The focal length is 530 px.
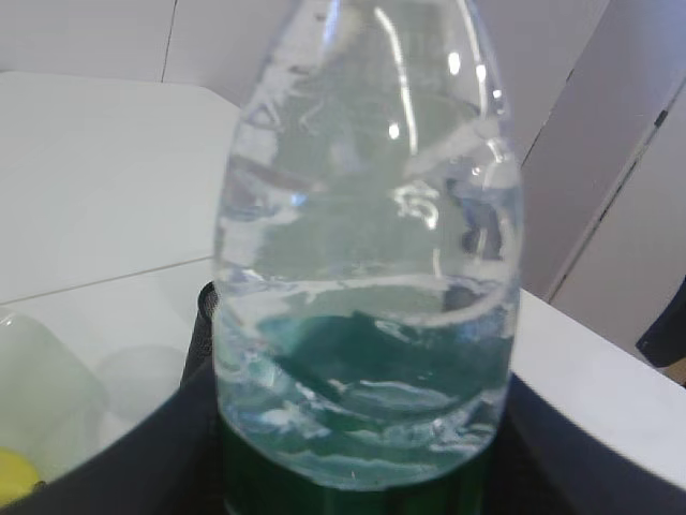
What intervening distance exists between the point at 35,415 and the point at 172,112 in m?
0.758

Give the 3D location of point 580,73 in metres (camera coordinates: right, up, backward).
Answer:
(0.766, 0.537, -1.717)

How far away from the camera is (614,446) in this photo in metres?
0.535

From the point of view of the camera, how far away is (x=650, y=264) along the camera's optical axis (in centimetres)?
149.7

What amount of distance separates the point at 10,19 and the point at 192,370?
79.3cm

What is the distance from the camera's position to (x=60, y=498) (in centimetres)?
6.4

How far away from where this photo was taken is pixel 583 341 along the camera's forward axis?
716 mm

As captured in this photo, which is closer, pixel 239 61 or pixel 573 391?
pixel 573 391

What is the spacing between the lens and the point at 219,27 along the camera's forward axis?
1146mm

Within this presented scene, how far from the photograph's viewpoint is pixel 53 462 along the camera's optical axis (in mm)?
339

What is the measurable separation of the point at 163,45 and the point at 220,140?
0.275 meters

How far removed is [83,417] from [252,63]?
1.045 metres

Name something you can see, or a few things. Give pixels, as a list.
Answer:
- bottle (364, 268)

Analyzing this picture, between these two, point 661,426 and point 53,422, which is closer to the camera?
point 53,422

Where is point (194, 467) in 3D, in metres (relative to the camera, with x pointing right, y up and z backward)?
(-0.022, -0.034, -0.079)

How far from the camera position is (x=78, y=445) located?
355 mm

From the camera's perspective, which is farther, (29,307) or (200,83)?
(200,83)

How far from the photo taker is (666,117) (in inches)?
57.73
